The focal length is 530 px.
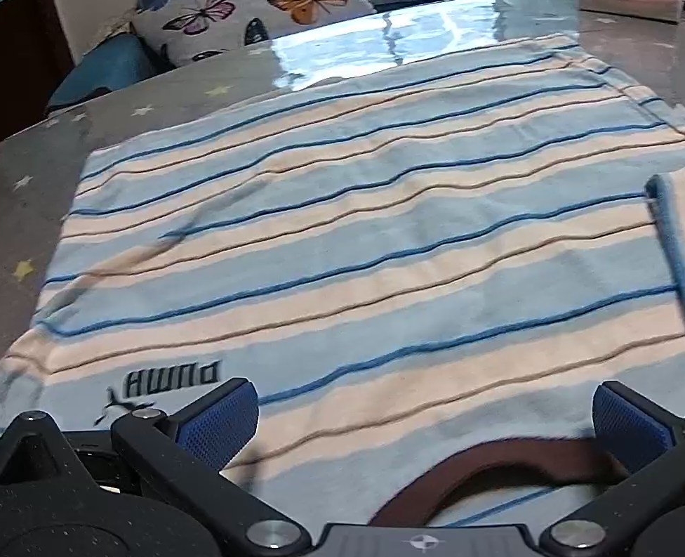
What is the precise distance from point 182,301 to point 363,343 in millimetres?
97

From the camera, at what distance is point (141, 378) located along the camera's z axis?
0.212 metres

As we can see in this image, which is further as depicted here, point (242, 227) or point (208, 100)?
point (208, 100)

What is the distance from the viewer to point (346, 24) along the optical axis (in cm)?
55.4

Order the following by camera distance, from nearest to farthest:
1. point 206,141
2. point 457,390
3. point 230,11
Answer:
point 457,390 → point 206,141 → point 230,11

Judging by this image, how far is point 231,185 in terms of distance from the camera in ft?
1.049

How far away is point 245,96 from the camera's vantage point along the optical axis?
437 mm

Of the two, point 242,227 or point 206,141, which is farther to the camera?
point 206,141

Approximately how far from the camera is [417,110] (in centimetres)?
34.6

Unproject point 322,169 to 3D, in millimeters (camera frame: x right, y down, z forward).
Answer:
(-13, -65, 312)

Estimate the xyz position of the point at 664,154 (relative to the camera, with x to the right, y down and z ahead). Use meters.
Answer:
(0.179, -0.070, 0.247)

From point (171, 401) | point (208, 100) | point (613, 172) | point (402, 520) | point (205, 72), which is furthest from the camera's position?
point (205, 72)

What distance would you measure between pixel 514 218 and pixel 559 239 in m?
0.026

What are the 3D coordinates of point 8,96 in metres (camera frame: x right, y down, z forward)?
(-1.519, -0.762, 1.868)

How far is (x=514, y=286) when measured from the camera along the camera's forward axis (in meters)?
0.205

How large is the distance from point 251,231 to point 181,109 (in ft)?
0.776

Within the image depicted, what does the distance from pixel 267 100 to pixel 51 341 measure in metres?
0.265

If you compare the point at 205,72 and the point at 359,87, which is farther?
the point at 205,72

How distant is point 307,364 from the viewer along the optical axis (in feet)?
0.657

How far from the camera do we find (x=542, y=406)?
0.162 meters

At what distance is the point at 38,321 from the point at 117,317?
48 mm

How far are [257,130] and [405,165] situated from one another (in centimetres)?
13.3

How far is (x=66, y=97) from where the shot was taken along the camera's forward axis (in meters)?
1.113
